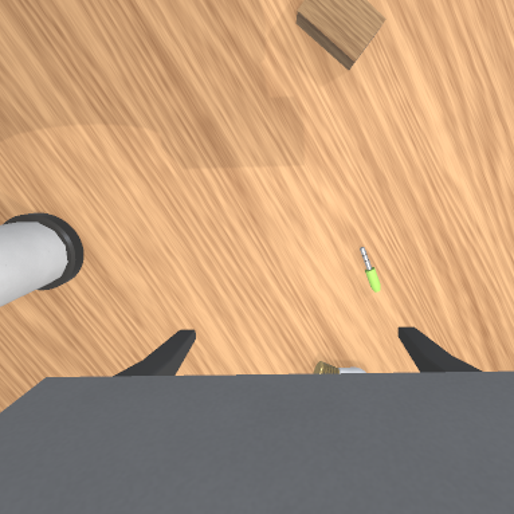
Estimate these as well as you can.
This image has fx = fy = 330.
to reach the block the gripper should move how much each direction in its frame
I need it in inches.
1.7 inches right, then 8.3 inches up, then 10.1 inches forward.
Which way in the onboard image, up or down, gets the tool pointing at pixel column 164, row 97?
Up.
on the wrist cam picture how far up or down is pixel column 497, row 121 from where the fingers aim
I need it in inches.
4.8 inches up.
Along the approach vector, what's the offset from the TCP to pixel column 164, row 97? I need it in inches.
11.0 inches.
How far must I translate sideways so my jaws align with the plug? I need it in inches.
3.7 inches right.
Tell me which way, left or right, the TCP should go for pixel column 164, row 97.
Left.
